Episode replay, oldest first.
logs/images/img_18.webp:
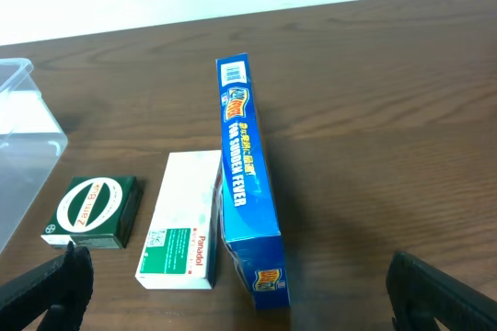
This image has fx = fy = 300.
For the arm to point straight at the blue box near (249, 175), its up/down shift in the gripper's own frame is 0.4 centimetres up.
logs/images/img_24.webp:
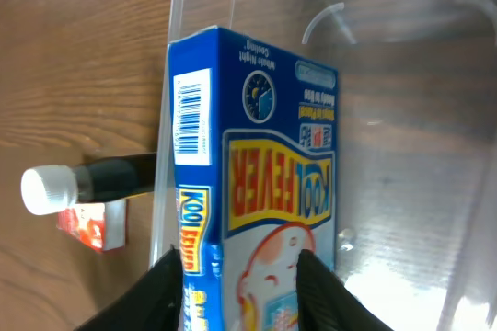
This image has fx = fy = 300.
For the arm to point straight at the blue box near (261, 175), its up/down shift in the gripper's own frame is 1.7 centimetres up.
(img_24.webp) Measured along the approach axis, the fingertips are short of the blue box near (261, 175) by 3.7 centimetres.
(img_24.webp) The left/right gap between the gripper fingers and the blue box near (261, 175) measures 0.9 centimetres right.
